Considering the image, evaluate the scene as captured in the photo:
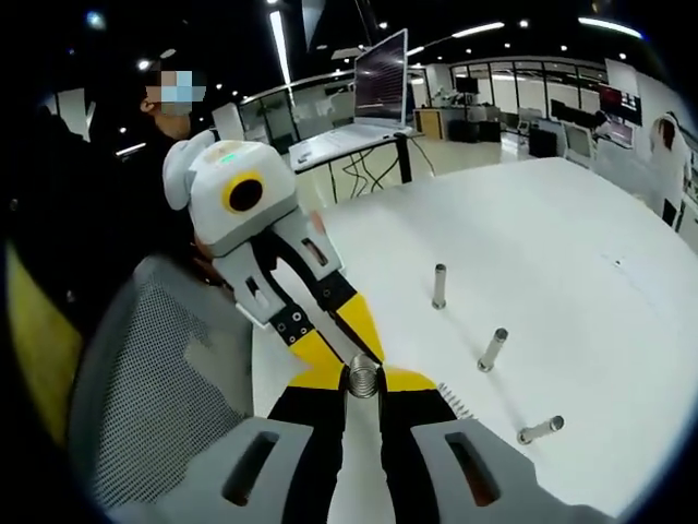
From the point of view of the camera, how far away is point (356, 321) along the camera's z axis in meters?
0.14

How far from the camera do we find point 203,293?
0.26 m

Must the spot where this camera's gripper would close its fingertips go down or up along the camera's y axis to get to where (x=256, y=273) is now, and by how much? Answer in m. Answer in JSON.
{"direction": "up", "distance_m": 0.057}

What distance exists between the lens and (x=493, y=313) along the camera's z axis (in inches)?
9.00

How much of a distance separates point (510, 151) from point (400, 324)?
4.61 metres

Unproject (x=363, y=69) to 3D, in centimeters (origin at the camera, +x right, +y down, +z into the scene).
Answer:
(1.8, -57.0, 49.0)

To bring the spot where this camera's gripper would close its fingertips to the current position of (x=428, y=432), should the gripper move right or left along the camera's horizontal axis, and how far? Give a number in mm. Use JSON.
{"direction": "right", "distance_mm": 17}

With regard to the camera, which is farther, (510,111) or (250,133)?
(250,133)

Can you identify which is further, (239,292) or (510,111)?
(510,111)

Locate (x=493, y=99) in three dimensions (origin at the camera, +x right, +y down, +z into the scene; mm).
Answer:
(3224, -3947, 3703)

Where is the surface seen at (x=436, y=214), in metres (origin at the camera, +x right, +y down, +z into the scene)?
(0.151, -0.099, 0.417)

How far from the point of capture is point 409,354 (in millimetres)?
219

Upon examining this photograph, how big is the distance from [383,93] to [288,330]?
55.2cm

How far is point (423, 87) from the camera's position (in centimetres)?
439.3

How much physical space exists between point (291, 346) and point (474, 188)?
533mm

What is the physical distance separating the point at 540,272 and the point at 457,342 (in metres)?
0.17

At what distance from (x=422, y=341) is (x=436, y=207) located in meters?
0.30

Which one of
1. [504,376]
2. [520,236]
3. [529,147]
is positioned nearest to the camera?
[504,376]

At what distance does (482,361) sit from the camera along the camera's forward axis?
18.1 cm

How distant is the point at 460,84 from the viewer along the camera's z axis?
10.017 feet

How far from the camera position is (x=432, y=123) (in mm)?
3857

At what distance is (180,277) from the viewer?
0.753 ft

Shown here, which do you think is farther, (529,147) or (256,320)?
(529,147)

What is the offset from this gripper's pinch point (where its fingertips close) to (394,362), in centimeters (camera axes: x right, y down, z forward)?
(3.3, 3.5, 9.0)

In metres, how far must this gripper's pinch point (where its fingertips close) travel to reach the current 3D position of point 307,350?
0.04

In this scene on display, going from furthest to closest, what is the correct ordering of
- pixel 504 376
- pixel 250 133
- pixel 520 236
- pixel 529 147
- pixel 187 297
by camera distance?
pixel 250 133 > pixel 529 147 > pixel 520 236 > pixel 187 297 > pixel 504 376

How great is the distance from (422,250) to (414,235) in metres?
0.04
